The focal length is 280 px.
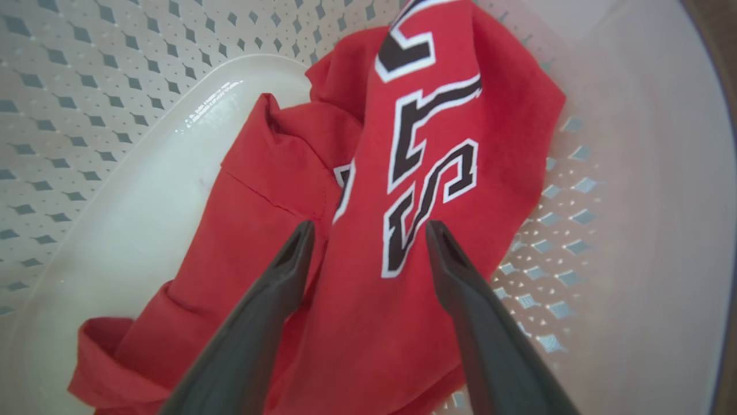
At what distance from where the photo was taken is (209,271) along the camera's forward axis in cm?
14.2

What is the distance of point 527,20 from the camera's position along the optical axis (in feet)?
0.319

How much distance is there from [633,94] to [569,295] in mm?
73

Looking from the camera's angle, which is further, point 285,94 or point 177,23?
point 285,94

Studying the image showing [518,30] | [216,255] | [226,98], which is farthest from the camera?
[226,98]

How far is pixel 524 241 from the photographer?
0.127 m

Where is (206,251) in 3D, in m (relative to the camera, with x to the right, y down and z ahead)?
(-0.085, 0.016, 0.144)

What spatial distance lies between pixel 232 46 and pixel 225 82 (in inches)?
0.84

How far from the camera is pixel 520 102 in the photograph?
11.0 centimetres

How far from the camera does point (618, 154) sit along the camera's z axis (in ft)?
0.317

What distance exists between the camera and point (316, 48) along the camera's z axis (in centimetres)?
14.5

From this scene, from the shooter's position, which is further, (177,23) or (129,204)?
(129,204)

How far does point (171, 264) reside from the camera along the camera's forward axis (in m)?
0.160

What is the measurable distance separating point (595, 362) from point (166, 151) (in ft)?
0.718

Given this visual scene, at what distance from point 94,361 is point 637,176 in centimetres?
24.4

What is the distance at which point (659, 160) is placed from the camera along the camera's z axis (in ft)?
0.282

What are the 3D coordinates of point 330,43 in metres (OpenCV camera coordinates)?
(-0.020, -0.090, 0.140)
